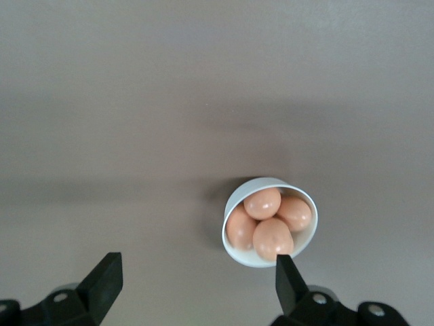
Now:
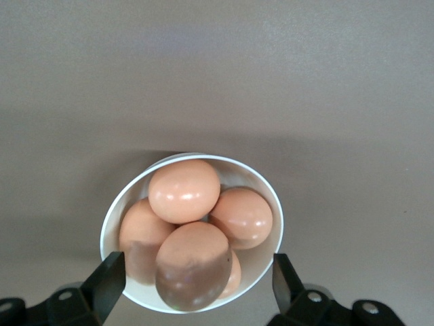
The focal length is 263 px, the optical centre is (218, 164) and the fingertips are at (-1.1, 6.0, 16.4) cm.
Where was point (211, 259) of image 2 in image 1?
[282, 237]
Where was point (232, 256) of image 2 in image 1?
[289, 235]
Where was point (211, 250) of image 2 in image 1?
[281, 232]
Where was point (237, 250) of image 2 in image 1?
[291, 231]
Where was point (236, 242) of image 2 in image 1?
[291, 227]
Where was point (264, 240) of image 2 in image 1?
[306, 226]
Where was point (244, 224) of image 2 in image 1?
[295, 218]
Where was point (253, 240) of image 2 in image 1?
[301, 226]
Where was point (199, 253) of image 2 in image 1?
[275, 234]
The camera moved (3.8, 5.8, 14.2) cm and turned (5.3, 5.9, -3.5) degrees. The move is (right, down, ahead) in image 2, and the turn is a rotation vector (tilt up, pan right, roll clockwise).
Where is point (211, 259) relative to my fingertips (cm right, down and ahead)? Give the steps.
In image 1: (282, 237)
Lens distortion: small
Corrected for the turn = (282, 237) rotated by (-5.3, -5.9, 3.5) degrees = (250, 265)
Parallax in x = 250 - 211 = 39 px
Pixels from centre = 250 - 218 = 32 px
Depth = (focal length * move right - pixels from centre * move ahead) / parallax = (263 * 3.8 - 32 * 14.2) / 39 = (999.4 - 454.4) / 39 = 545 / 39 = 14.0 cm
Right of the camera = (x - centre x) * depth / focal length = (211 - 218) * 14.0 / 263 = -0.4 cm
Down from the camera = (y - centre y) * depth / focal length = (259 - 164) * 14.0 / 263 = 5.1 cm
Offset = (right, down, depth) - fingertips = (-0.4, 5.1, 14.0) - (-1.1, 6.0, 16.4) = (0.7, -0.9, -2.4) cm
Would closing now pinch that exact spot? maybe
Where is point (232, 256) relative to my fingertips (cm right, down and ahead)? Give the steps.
In image 1: (289, 235)
Lens distortion: small
Corrected for the turn = (289, 235) rotated by (-5.3, -5.9, 3.5) degrees = (257, 263)
Parallax in x = 257 - 232 = 25 px
Pixels from centre = 257 - 218 = 39 px
Depth = (focal length * move right - pixels from centre * move ahead) / parallax = (263 * 3.8 - 39 * 14.2) / 25 = (999.4 - 553.8) / 25 = 445.6 / 25 = 17.8 cm
Right of the camera = (x - centre x) * depth / focal length = (232 - 218) * 17.8 / 263 = 0.9 cm
Down from the camera = (y - centre y) * depth / focal length = (256 - 164) * 17.8 / 263 = 6.2 cm
Offset = (right, down, depth) - fingertips = (0.9, 6.2, 17.8) - (-1.1, 6.0, 16.4) = (2.0, 0.2, 1.4) cm
Would closing now pinch that exact spot? maybe
